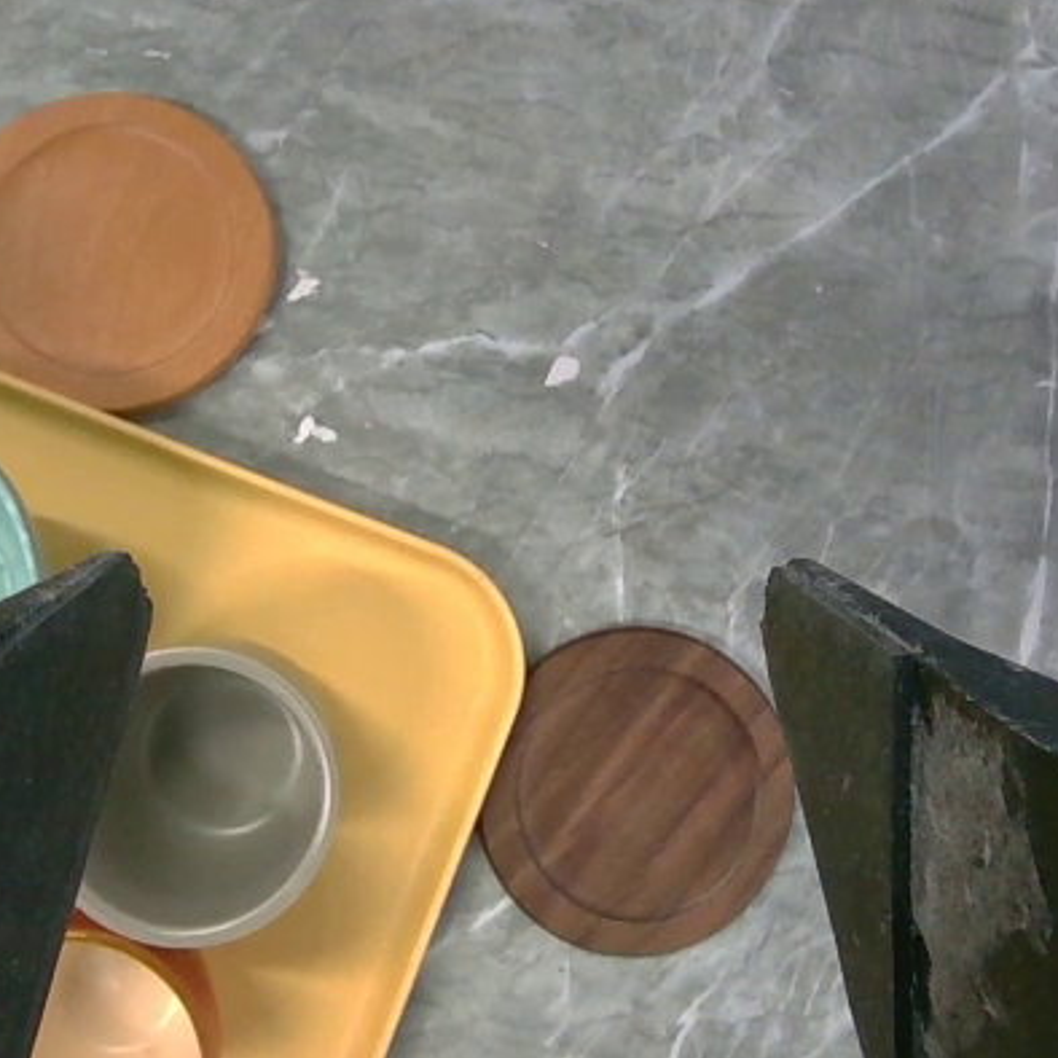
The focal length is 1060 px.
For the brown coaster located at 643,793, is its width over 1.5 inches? yep
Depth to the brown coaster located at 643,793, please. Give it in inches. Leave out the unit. 11.6
